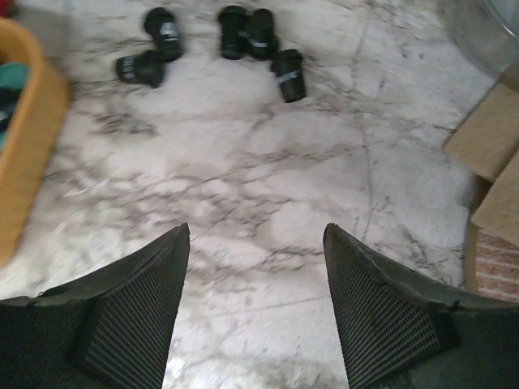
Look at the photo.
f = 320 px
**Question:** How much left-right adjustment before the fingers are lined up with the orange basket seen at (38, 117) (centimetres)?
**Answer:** 19.5 centimetres to the left

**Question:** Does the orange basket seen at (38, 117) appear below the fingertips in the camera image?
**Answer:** no

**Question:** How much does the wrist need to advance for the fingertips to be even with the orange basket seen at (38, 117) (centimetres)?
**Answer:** 15.4 centimetres

